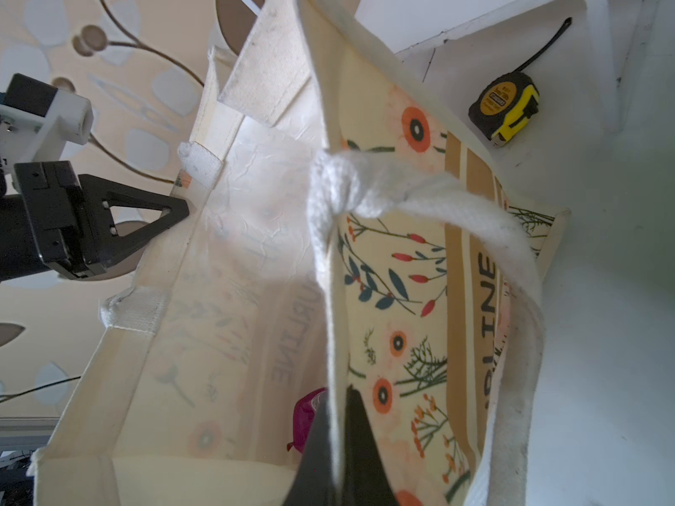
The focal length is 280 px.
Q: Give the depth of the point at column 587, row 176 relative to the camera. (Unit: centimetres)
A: It's about 27.9cm away.
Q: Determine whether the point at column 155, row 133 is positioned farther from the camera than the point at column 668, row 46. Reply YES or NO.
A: YES
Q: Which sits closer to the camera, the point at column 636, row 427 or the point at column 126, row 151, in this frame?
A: The nearer one is the point at column 636, row 427.
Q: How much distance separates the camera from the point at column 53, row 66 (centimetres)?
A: Close to 36.8cm.
